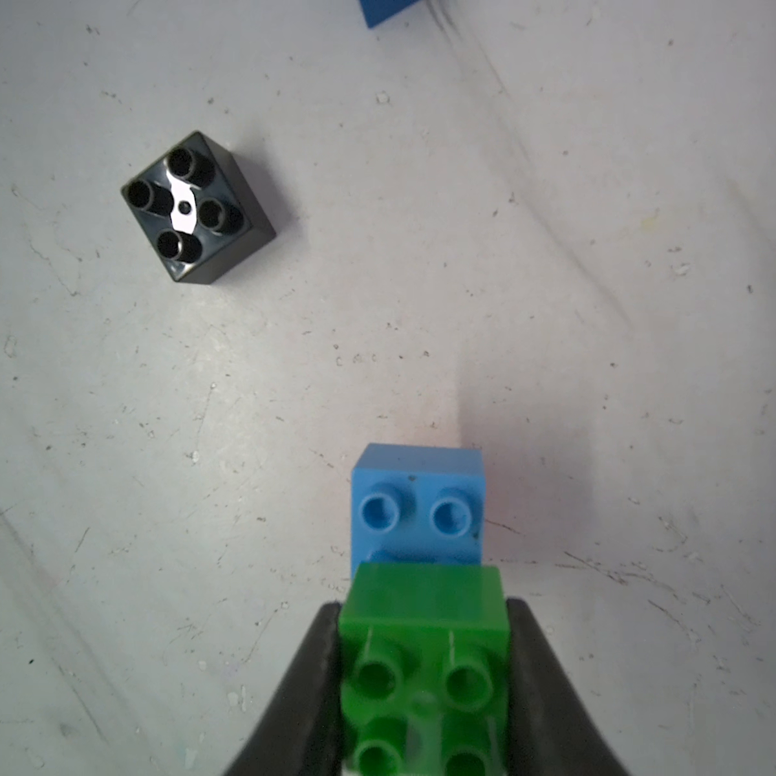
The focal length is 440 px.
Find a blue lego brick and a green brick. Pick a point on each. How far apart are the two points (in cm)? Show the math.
Blue lego brick: pixel (420, 489), depth: about 9.8 cm
Green brick: pixel (423, 618), depth: about 7.6 cm
Offset in the image plane: about 1.6 cm
Depth offset = 9.8 - 7.6 = 2.2 cm
Straight-line distance = sqrt(offset in the image plane^2 + depth offset^2) = sqrt(1.6^2 + 2.2^2) = 2.7 cm
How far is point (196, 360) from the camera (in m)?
0.16
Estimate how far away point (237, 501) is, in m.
0.17
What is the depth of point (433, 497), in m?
0.10
